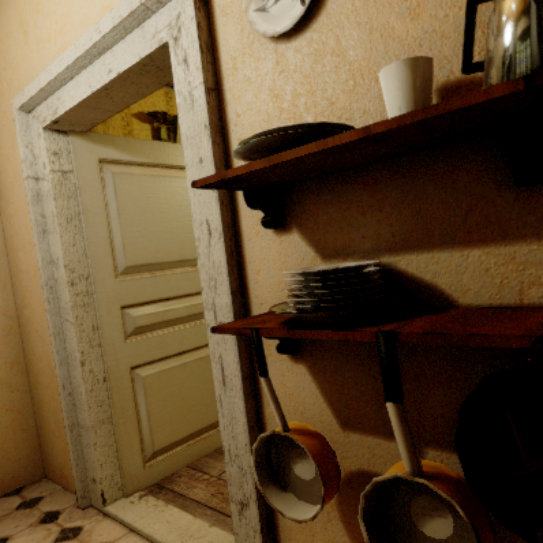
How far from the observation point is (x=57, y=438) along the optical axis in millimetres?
2710

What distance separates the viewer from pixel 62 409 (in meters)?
2.46

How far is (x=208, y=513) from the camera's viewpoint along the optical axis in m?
2.27

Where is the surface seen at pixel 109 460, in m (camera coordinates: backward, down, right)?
(-2.44, 1.08, -0.92)

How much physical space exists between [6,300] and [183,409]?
4.48 ft

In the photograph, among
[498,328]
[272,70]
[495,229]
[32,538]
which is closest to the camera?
[498,328]

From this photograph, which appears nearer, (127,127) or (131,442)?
(131,442)

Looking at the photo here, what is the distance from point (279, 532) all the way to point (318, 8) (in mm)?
1652

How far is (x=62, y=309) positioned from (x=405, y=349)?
199 cm

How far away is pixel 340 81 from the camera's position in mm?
1171

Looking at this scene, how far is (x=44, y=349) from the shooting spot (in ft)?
8.79

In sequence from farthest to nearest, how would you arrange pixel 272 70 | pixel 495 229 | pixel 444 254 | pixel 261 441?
pixel 272 70 > pixel 261 441 > pixel 444 254 > pixel 495 229

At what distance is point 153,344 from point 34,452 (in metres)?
1.20

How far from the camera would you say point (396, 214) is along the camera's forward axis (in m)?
1.11

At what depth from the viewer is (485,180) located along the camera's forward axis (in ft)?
3.17

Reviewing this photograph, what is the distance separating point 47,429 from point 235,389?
6.55 feet

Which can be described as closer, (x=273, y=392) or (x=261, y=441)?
(x=273, y=392)

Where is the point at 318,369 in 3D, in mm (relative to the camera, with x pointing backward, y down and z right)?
(-1313, 300, 144)

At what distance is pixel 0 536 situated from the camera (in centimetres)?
227

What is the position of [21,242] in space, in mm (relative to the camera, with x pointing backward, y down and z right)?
(-2707, -173, -1543)

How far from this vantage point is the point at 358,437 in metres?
1.24

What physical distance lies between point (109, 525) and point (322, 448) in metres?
1.77

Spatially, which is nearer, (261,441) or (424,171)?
(424,171)
